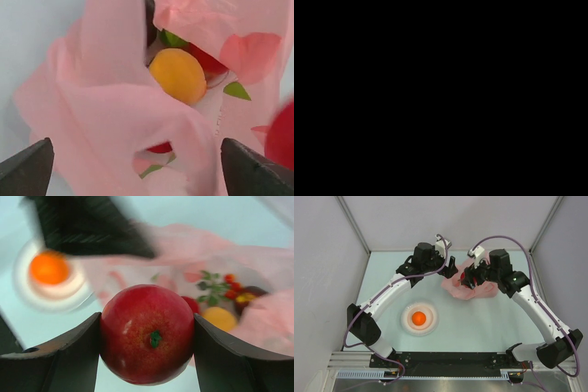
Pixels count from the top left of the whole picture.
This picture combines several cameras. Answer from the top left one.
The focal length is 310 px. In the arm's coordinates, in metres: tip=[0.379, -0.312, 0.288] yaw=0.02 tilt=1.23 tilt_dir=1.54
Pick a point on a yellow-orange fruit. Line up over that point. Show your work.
Yellow-orange fruit: at (177, 74)
Spot straight below the gripper: (109, 189)
Error right in the picture: about 0.079 m
Error up in the picture: about 0.132 m
Picture right, in the arm's axes = (cos(yaw), sin(yaw)) = (cos(0.02), sin(0.02)) = (1.000, 0.020)
Picture up, in the arm's axes = (-sin(yaw), cos(yaw)) = (-0.020, 1.000)
Move = error right * picture right + error up * picture up = 0.079 * (1.000, 0.020) + 0.132 * (-0.020, 1.000) = (0.076, 0.134) m
Goal = tip + move = (0.379, -0.312) + (0.076, 0.134) = (0.455, -0.178) m
Distance to move = sqrt(0.076^2 + 0.134^2) = 0.154 m
Already lined up (within 0.02 m)? 0.154 >= 0.02, so no
